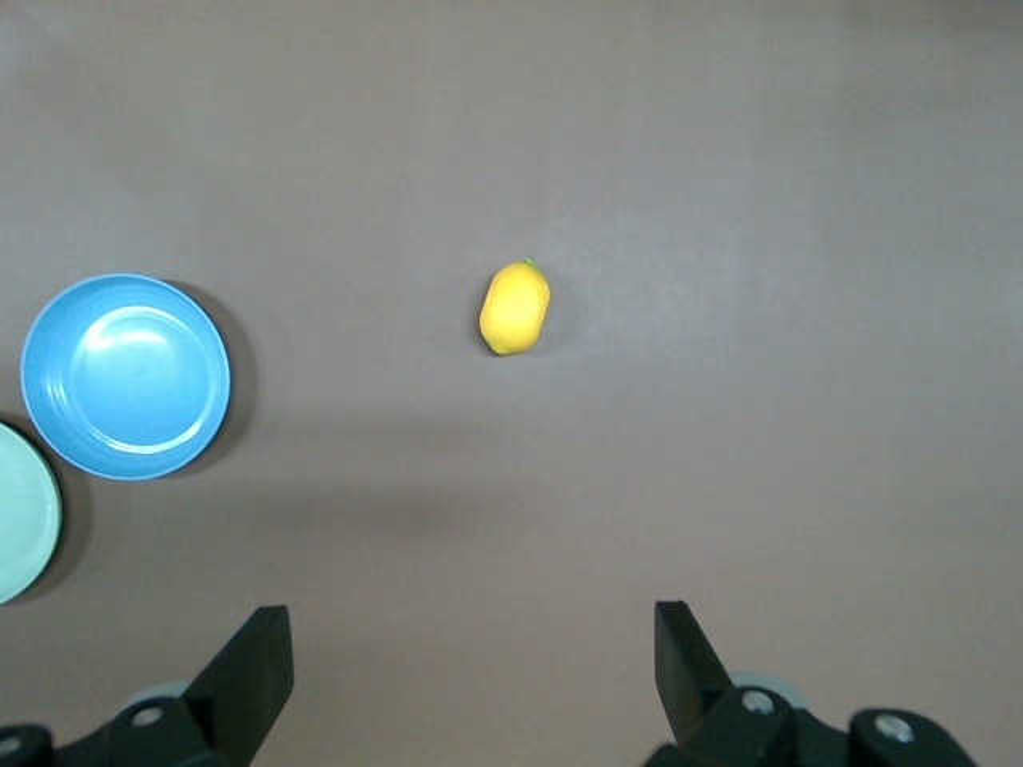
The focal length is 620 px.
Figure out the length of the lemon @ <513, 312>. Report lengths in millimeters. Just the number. 91
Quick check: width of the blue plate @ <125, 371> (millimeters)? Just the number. 191
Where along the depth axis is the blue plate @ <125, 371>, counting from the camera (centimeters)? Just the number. 59.6
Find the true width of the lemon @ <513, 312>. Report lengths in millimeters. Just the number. 56
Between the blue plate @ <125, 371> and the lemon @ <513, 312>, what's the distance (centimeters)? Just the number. 38.4
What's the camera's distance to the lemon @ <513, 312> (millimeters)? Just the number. 542
